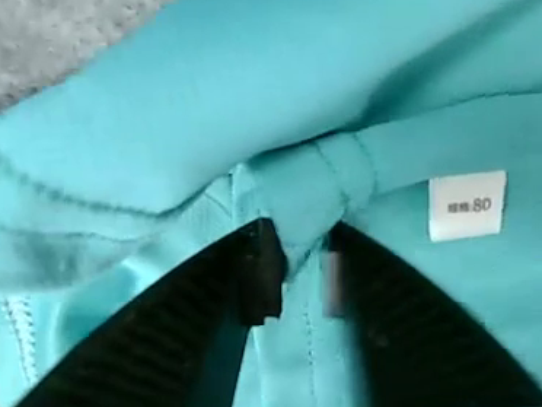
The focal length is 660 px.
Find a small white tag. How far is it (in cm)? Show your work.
Position in the image: (465, 203)
Edges: (430, 210), (502, 202)
Apparent size = √((502 − 430)² + (210 − 202)²) = 72 px
True size ≈ 1.6 cm
Depth = focal length × true size / apparent size = 660 × 1.6 / 72 = 14.7 cm
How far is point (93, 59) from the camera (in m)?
0.141
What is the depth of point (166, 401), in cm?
8.5
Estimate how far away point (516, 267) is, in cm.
15.6
